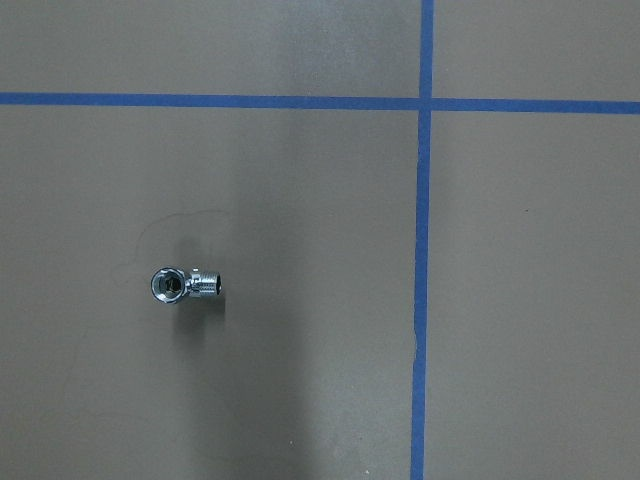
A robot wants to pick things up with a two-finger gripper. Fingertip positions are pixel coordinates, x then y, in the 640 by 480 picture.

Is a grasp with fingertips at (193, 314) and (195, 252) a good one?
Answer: Yes

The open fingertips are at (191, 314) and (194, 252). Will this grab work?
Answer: Yes

